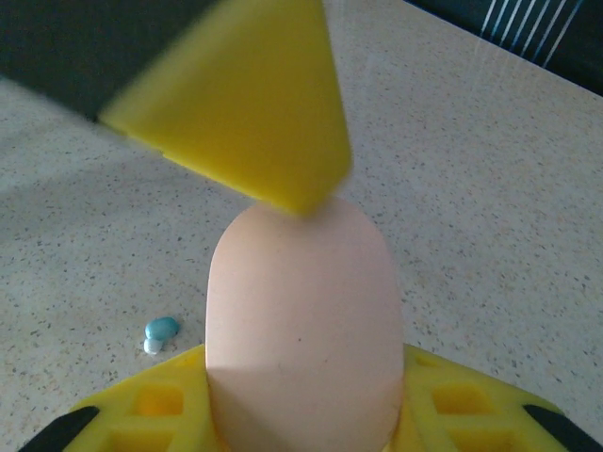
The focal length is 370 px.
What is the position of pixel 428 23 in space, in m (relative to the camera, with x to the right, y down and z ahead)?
(0.196, -0.324, 0.572)

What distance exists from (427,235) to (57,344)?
11.87 inches

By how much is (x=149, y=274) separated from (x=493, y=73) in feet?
1.577

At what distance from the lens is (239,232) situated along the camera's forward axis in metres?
0.080

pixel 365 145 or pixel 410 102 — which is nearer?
pixel 365 145

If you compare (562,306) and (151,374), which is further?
(562,306)

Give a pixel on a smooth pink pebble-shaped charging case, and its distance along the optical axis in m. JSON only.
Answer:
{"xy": [301, 311], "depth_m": 0.071}

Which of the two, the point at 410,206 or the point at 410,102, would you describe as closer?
the point at 410,206

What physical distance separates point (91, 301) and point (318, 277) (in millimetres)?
273

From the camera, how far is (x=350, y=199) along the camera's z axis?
1.137ft

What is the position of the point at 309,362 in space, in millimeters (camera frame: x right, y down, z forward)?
(1, 25, 69)

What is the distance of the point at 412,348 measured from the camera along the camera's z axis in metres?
0.084

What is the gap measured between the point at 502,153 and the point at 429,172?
0.088 m

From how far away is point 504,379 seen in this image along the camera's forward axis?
246 millimetres

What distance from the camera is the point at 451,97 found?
446 mm

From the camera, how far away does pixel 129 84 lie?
0.048m

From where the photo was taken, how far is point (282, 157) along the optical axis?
64mm

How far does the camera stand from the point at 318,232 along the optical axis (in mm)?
78
